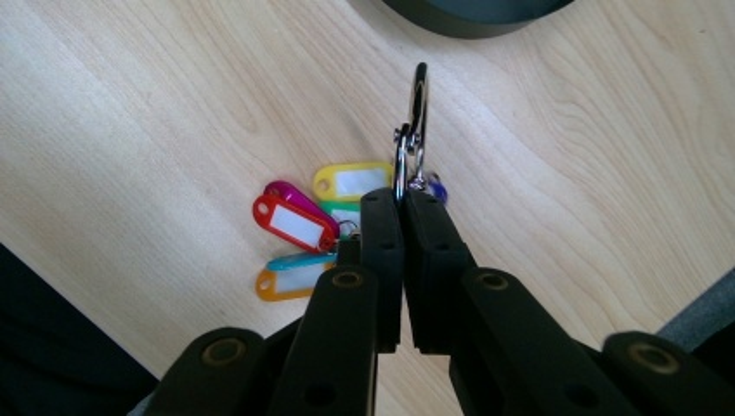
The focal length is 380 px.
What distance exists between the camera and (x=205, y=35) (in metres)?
0.188

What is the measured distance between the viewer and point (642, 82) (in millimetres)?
232

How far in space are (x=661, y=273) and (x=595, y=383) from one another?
27.7 centimetres

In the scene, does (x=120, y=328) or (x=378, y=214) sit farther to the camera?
(x=120, y=328)

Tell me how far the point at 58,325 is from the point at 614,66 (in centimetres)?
40.1

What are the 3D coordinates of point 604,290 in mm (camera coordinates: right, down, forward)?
(162, 57, 256)

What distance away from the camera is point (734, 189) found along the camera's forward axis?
25.8 cm

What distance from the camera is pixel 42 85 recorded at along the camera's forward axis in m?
0.181

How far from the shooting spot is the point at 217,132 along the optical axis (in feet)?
0.648

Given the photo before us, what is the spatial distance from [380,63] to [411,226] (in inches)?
5.47

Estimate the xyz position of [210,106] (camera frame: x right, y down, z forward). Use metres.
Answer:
(-0.081, -0.052, 0.195)

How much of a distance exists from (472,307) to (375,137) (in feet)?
0.511

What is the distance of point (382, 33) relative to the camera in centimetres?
20.2

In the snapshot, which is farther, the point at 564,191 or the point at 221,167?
the point at 564,191

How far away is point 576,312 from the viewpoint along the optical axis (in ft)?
0.838

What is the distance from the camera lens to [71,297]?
20.1cm

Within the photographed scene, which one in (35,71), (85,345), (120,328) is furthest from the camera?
(85,345)

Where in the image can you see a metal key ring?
(418, 104)
